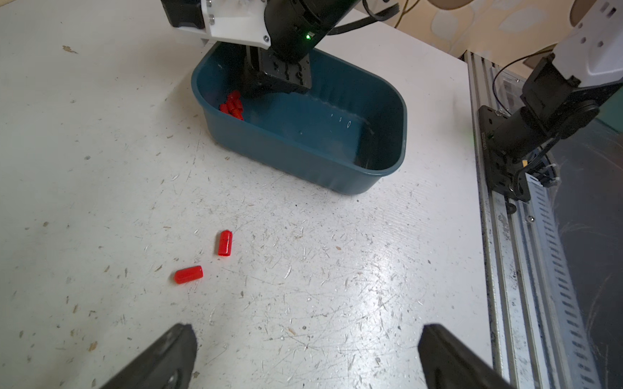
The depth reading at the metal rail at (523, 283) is 0.310m.
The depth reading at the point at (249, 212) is 0.262m.
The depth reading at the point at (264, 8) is 0.246m.
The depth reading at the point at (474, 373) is 0.067m.
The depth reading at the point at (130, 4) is 0.370m.
